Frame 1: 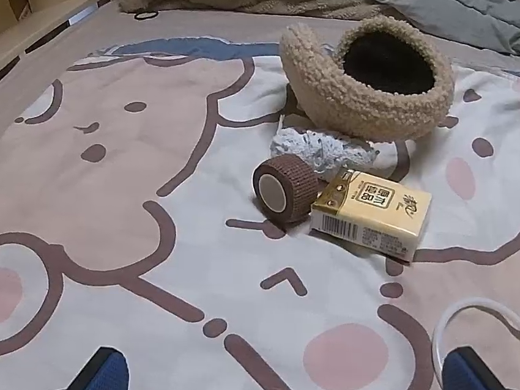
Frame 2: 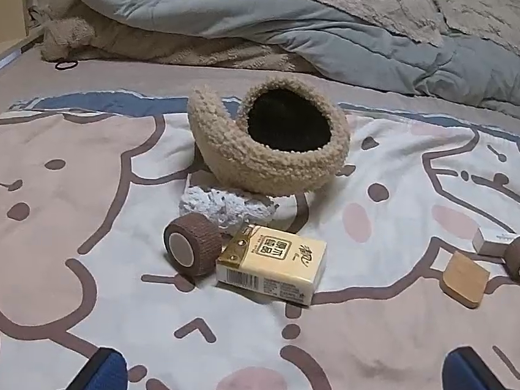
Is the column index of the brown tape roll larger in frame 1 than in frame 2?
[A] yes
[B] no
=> [A]
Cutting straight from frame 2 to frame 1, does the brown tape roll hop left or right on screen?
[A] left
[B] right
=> [B]
